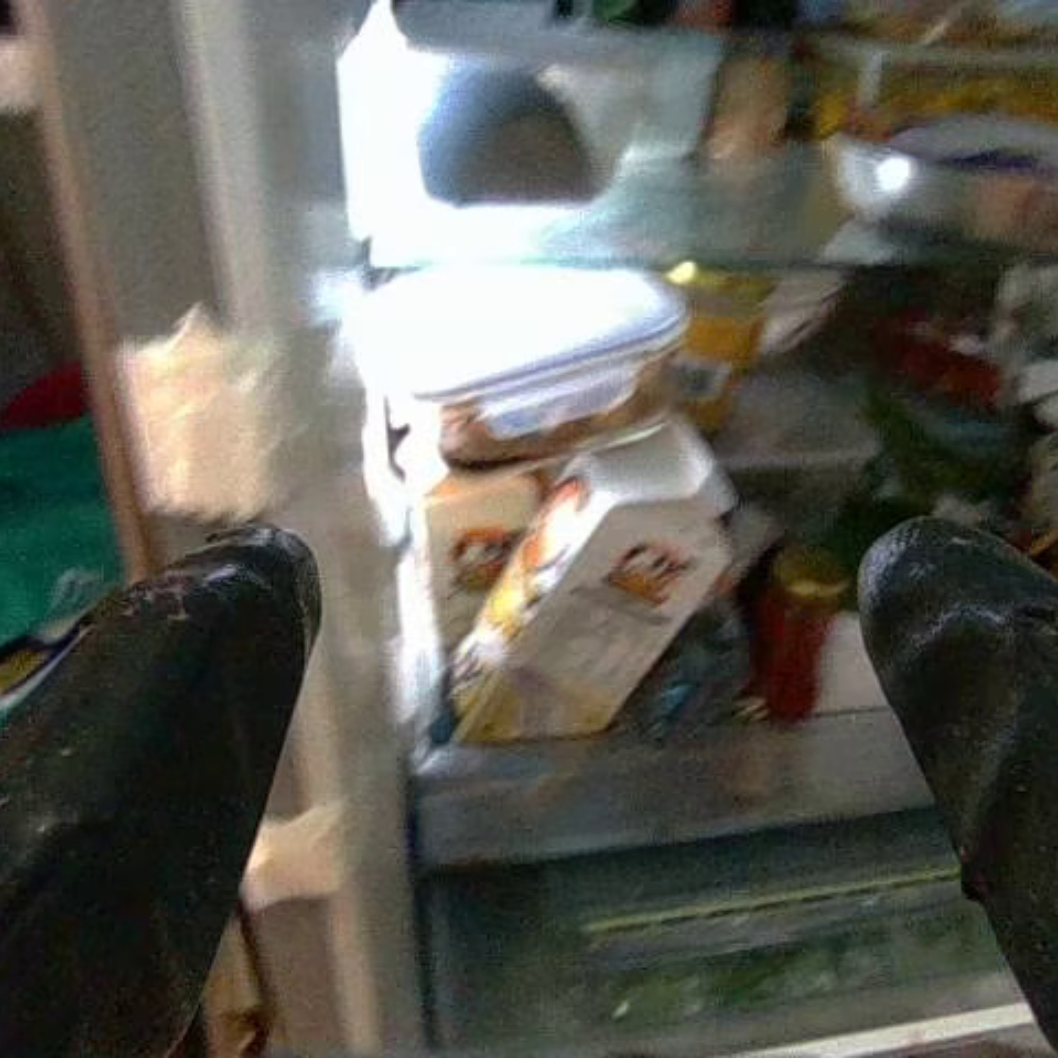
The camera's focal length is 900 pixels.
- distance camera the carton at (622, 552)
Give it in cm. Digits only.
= 41.3
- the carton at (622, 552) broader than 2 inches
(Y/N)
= Y
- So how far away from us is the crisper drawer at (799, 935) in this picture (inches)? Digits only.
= 20.2
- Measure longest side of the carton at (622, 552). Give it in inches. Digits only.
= 7.2
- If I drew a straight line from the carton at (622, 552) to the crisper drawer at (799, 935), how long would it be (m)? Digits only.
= 0.267
